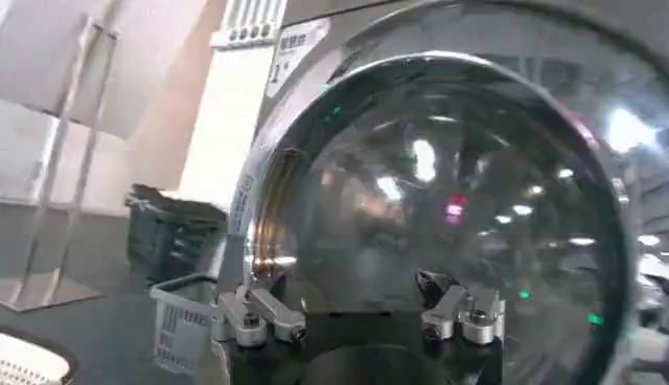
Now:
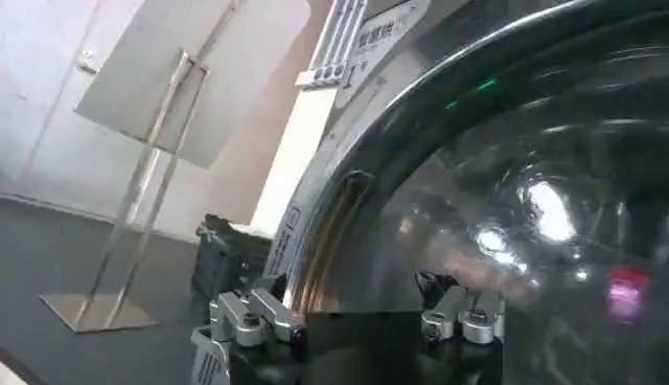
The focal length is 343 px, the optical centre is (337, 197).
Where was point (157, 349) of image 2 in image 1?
[110, 315]
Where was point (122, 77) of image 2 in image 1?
[19, 46]
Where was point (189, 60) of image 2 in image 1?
[96, 25]
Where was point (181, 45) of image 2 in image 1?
[83, 11]
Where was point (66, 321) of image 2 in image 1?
[7, 304]
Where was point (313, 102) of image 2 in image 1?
[231, 64]
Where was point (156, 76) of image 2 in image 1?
[59, 45]
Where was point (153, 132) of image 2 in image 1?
[66, 105]
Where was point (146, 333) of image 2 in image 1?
[95, 303]
